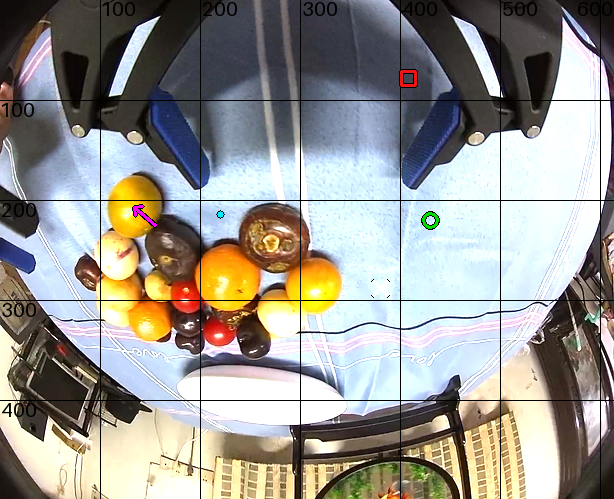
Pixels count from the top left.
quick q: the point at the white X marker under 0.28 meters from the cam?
yep

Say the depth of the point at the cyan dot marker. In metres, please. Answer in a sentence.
The point at the cyan dot marker lies at roughly 0.140 meters from the camera.

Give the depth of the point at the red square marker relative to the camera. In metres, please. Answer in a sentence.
Seen from the camera, the point at the red square marker lies at a depth of 0.088 meters.

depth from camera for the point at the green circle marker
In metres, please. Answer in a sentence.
The depth of the point at the green circle marker is 0.143 meters.

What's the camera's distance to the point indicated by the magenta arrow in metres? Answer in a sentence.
Measured from the camera, the point indicated by the magenta arrow is 0.105 meters away.

